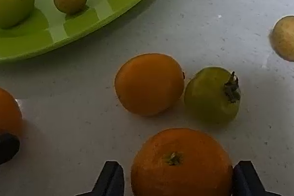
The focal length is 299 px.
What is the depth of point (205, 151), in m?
0.111
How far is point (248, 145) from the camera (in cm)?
14.7
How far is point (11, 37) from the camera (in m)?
0.205
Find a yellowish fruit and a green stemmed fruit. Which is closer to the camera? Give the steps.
Yellowish fruit: pixel (292, 37), depth ≈ 16.3 cm
Green stemmed fruit: pixel (211, 96), depth ≈ 14.0 cm
Comparison: 14.0 < 16.3
Closer: green stemmed fruit
